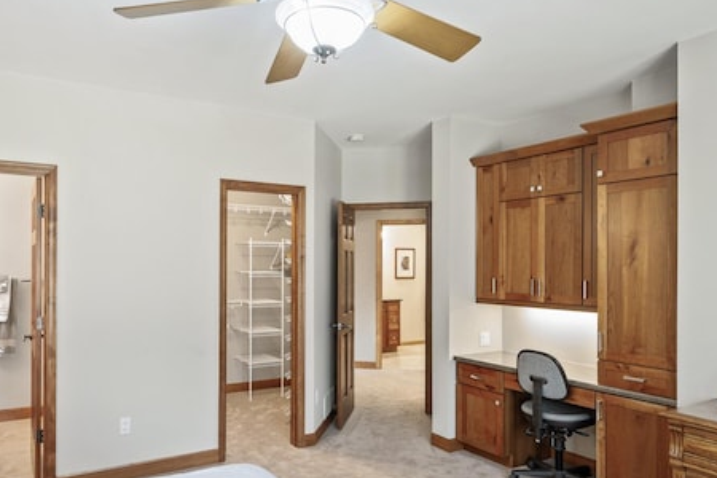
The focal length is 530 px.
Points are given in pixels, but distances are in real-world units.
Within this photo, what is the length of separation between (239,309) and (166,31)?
4.12m

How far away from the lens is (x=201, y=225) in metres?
3.78

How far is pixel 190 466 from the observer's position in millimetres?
3630

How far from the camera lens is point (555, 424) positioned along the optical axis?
11.2ft

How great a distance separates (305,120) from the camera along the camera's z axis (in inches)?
169

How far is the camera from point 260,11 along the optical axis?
2.49 metres

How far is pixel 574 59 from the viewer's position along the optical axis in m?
3.25

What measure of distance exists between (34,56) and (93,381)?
2.03 m

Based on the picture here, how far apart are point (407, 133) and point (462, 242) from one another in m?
1.14

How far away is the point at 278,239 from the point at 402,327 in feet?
12.2

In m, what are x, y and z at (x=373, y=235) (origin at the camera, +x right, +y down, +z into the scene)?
(0.19, -0.05, 7.64)

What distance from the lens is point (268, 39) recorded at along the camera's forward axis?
9.15 feet

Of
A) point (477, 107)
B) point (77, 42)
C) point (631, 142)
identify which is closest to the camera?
point (77, 42)

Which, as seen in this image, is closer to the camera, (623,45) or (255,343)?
(623,45)

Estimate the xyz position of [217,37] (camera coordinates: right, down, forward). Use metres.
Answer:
(-0.74, -1.04, 2.72)

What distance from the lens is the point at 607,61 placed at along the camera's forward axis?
3.29m

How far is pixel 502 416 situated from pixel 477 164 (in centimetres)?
195

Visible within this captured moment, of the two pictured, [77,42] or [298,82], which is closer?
[77,42]

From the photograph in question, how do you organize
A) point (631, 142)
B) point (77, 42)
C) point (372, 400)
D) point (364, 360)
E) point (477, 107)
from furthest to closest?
point (364, 360), point (372, 400), point (477, 107), point (631, 142), point (77, 42)

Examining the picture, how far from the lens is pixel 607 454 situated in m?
3.27

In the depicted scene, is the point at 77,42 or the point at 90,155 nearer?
the point at 77,42

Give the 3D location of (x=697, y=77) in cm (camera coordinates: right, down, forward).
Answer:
(174, -83, 300)

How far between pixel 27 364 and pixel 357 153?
12.4 feet
